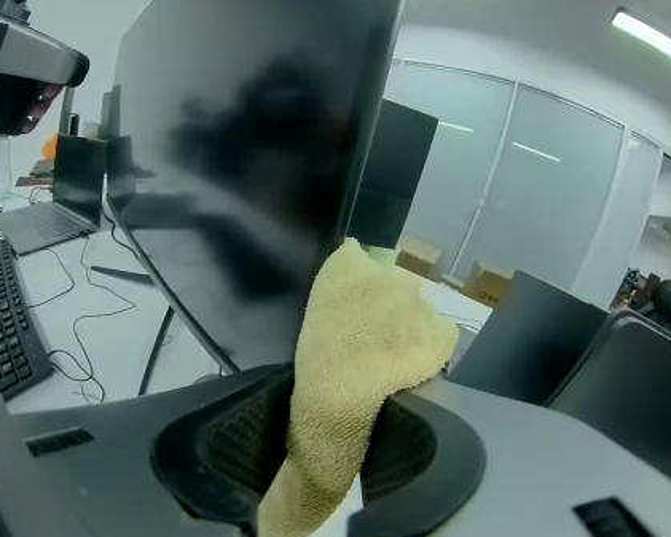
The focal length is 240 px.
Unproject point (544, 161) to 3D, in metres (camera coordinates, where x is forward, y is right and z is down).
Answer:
(1.689, 1.951, -0.940)

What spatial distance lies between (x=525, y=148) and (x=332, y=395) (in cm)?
268.9

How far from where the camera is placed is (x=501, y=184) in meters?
1.95

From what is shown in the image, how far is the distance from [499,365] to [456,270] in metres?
2.30

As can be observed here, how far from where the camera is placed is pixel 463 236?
2.26 meters

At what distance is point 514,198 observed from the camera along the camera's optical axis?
1.93 m

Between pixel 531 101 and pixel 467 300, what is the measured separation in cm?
233.3

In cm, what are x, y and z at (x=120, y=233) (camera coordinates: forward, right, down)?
(49.3, -55.7, -7.8)

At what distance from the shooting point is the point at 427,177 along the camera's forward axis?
7.425 feet

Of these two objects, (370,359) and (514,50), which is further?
(514,50)

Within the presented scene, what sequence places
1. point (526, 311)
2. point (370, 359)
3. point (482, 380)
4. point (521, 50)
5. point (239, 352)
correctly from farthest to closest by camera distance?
point (521, 50) → point (482, 380) → point (526, 311) → point (239, 352) → point (370, 359)

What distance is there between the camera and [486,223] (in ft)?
6.93

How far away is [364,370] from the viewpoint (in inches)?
2.90

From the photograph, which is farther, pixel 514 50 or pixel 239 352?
pixel 514 50

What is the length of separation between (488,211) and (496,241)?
1.016 feet

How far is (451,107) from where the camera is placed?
194.2cm

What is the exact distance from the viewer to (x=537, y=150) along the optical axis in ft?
5.54

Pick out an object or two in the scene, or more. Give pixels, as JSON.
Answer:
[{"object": "cloth", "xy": [357, 329]}]
